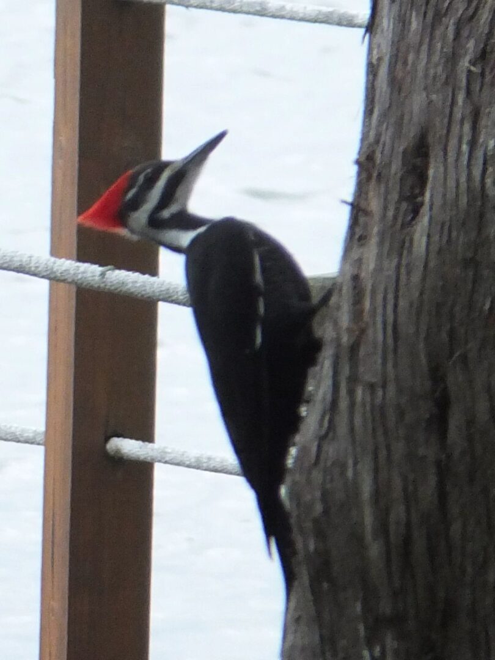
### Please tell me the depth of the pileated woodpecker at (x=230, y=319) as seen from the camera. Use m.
1.650 m or so.

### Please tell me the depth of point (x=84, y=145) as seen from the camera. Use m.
1.557 m or so.

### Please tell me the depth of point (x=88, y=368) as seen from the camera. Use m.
1.578 m or so.

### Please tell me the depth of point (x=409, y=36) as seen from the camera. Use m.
1.222 m or so.

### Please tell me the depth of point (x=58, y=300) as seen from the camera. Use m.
1.594 m or so.

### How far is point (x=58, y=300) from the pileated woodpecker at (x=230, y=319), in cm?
That's roughly 15.7 cm.

